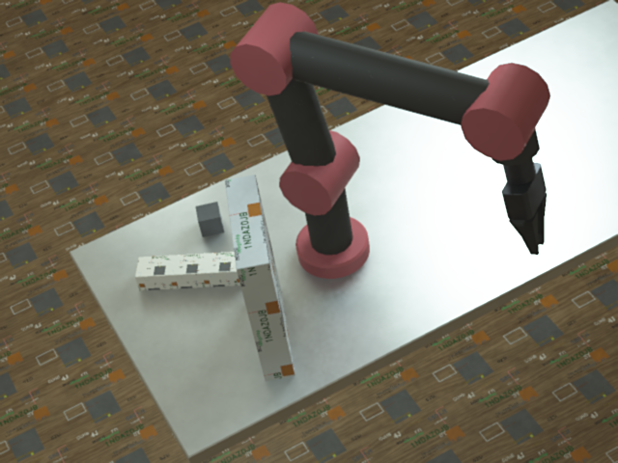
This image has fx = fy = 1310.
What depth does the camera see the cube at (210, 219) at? Estimated at 2.35 m.
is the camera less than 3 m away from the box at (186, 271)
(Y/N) Y
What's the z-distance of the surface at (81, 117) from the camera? Estimated at 3.97 m.
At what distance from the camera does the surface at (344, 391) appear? It's roughly 3.14 m from the lens.
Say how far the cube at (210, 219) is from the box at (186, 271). 0.12 m or so.
